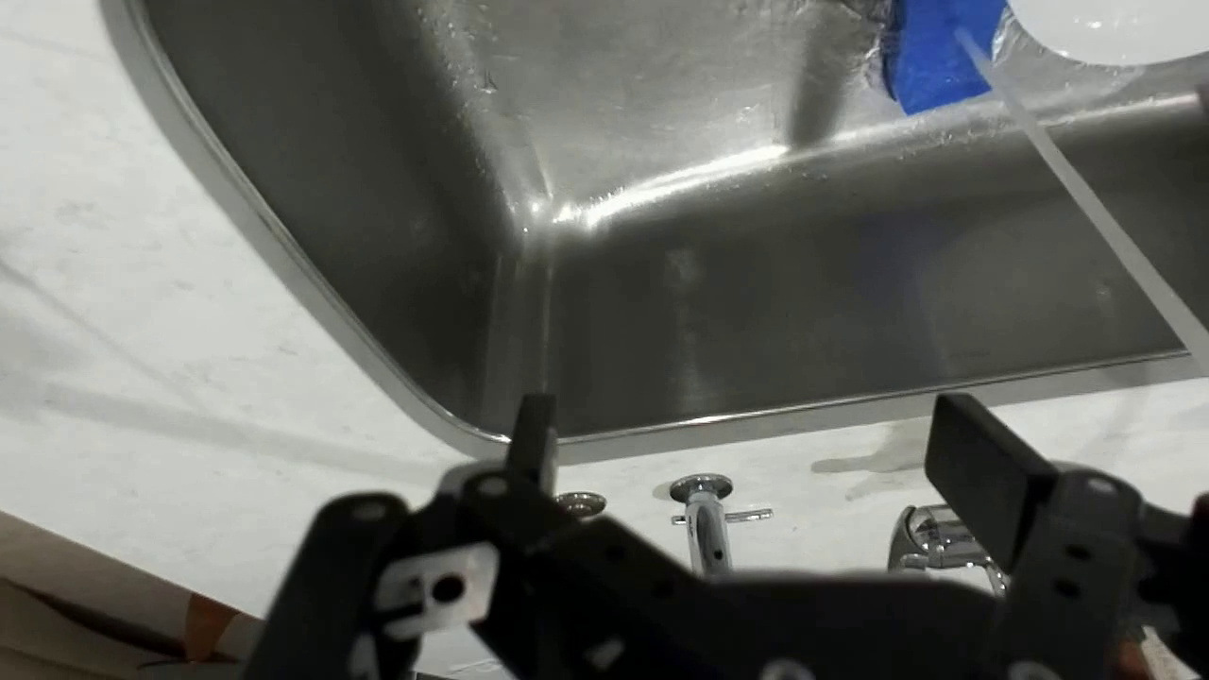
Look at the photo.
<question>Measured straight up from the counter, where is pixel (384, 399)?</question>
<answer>It's 0.000 metres up.</answer>
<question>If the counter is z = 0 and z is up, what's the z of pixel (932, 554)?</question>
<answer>Its height is 0.080 metres.</answer>
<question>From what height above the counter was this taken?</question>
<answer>The camera is at 0.230 metres.</answer>
